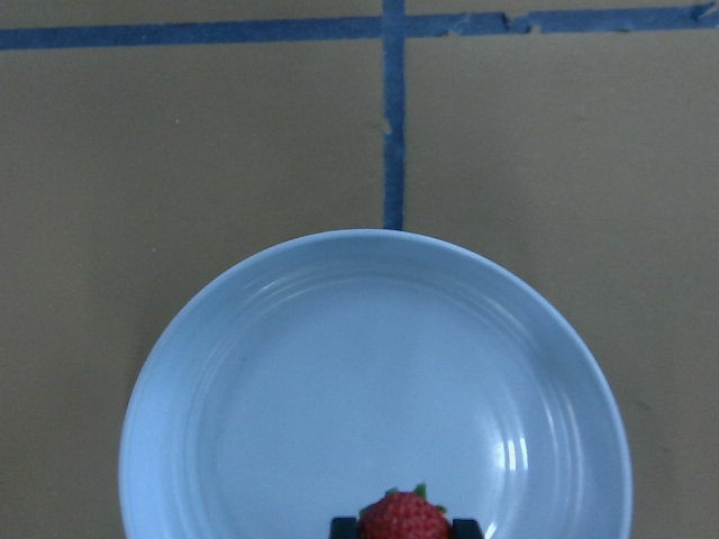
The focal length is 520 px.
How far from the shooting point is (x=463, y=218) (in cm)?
22.6

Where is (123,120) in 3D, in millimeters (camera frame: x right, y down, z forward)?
(-108, -67, 235)

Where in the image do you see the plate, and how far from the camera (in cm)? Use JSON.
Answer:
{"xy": [337, 371], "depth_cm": 22.5}

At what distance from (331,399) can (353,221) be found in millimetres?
78

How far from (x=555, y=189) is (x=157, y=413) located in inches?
7.60

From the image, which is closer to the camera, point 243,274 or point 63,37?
point 243,274

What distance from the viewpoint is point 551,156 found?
0.732 feet

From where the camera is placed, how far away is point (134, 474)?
215mm

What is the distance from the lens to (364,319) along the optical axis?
8.78 inches

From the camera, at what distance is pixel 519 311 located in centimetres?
20.7

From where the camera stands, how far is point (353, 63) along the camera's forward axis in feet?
0.748

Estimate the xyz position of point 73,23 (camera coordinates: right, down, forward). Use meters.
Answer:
(-0.131, -0.112, 0.236)

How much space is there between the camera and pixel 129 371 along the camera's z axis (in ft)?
0.773

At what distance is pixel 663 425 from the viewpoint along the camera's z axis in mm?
221

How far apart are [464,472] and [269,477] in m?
0.084

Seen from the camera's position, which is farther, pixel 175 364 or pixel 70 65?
pixel 70 65

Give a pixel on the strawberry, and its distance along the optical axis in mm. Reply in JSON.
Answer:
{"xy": [402, 515], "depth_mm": 152}

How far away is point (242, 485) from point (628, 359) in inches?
6.88
